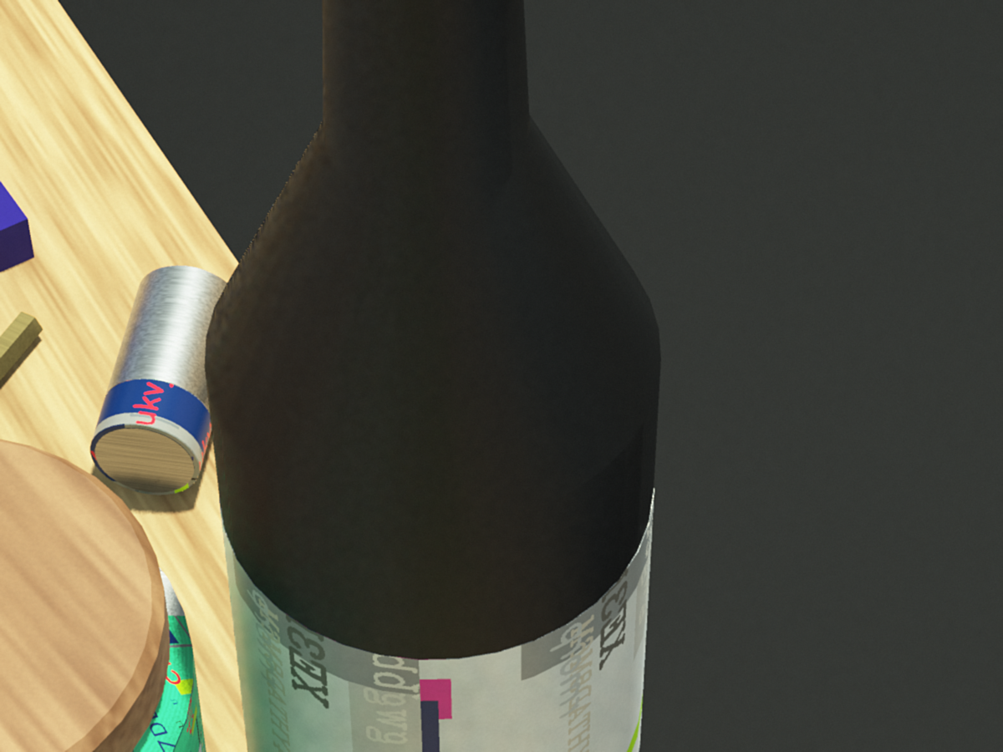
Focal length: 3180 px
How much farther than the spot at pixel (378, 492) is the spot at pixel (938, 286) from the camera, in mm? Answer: Depth difference is 1096 millimetres.
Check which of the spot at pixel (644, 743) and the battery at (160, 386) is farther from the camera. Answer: Probably the spot at pixel (644, 743).
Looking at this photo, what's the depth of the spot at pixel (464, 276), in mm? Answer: It's about 486 millimetres away.
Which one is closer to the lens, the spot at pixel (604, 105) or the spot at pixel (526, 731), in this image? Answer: The nearer one is the spot at pixel (526, 731).
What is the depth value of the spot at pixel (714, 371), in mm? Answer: Somewhere near 1562 millimetres.
